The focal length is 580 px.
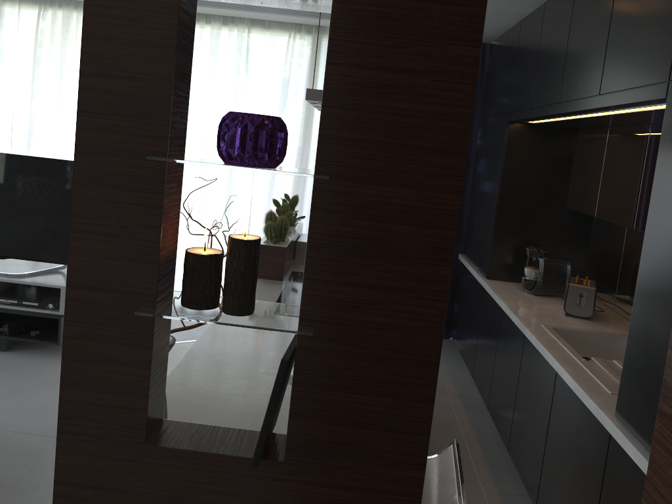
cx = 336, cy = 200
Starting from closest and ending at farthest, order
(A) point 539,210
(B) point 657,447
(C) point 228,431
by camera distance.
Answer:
(C) point 228,431, (B) point 657,447, (A) point 539,210

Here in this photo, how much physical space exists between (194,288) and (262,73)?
4126 mm

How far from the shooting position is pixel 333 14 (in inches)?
41.0

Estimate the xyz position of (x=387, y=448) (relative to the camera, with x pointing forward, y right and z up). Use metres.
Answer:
(1.12, 0.10, -0.48)

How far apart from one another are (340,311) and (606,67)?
1904 millimetres

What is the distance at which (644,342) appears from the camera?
1.89 metres

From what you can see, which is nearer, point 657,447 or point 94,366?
point 94,366

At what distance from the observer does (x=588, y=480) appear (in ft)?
7.12

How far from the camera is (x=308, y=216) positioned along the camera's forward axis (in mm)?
5117

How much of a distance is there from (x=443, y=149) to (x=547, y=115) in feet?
7.68

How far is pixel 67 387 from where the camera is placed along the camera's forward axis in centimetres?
113

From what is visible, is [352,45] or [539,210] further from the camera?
[539,210]

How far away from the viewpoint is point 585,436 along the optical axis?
87.9 inches

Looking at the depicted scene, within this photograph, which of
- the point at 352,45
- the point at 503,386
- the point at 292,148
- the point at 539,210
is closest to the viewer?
the point at 352,45

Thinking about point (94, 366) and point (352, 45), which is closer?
point (352, 45)

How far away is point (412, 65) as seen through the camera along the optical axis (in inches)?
41.1

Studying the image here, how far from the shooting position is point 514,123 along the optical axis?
3.96m

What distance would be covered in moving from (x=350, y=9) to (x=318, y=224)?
393 mm

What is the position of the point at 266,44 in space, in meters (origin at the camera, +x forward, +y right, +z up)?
(5.02, -0.61, 1.35)

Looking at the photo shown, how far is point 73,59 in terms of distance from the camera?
5.09m

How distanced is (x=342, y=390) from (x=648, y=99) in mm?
1600

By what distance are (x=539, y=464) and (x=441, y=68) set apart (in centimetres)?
231

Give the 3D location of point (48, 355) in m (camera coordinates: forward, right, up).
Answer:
(3.83, -1.90, -1.02)
